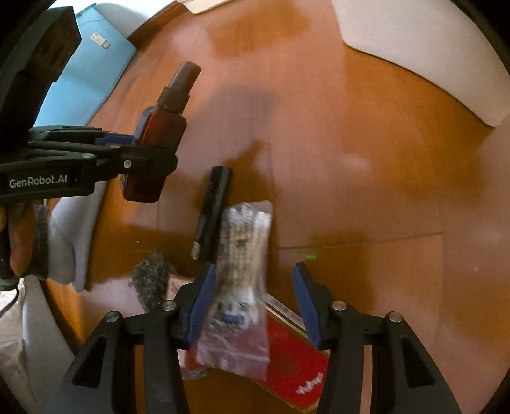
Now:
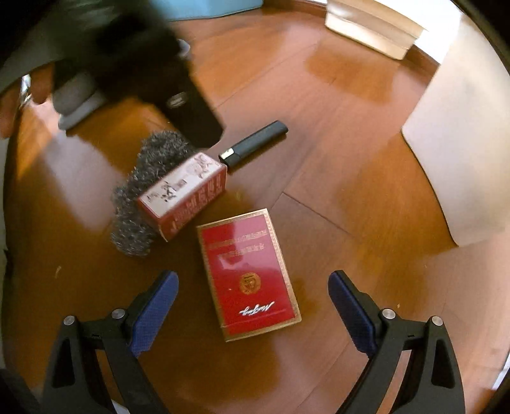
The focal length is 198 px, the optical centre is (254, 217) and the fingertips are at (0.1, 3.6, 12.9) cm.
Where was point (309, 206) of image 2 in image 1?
[314, 243]
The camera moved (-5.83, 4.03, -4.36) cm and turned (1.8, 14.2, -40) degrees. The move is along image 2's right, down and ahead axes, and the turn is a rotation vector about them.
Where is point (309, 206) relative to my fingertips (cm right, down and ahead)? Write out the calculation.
In image 1: (314, 243)
Lens distortion: small
Corrected for the turn = (314, 243) rotated by (-1.8, -14.2, 40) degrees = (235, 264)
Parallax in x = 235 - 309 = -74 px
Pixels from centre = 235 - 254 = -19 px
Depth = (focal length · move right - pixels from centre · move ahead) / parallax = (198 · (-5.83) - (-19) · (-4.36)) / (-74) = (-1154.34 - 82.84) / (-74) = -1237.18 / (-74) = 16.7 cm
Right of the camera = (x - centre x) · depth / focal length = (309 - 254) · 16.7 / 198 = 4.6 cm
Down from the camera = (y - centre y) · depth / focal length = (206 - 217) · 16.7 / 198 = -0.9 cm
From the fingertips = (right, down, depth) - fingertips = (4.6, -0.9, 16.7) - (0.1, 3.6, 12.9) = (4.5, -4.5, 3.8) cm
Would the fingertips close on that exact spot? no
